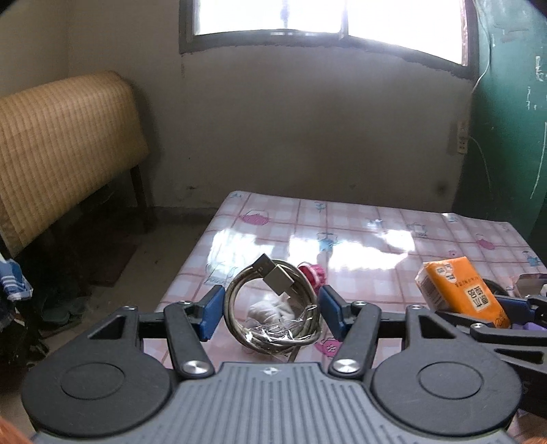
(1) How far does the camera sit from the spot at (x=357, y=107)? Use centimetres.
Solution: 95.2 cm
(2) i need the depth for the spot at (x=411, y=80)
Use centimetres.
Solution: 84.8 cm
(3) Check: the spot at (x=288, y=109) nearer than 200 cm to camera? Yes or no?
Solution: Yes
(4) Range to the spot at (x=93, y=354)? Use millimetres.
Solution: 55 mm
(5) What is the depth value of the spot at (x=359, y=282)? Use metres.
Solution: 0.391 m
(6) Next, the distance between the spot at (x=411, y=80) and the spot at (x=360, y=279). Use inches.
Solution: 39.1 in
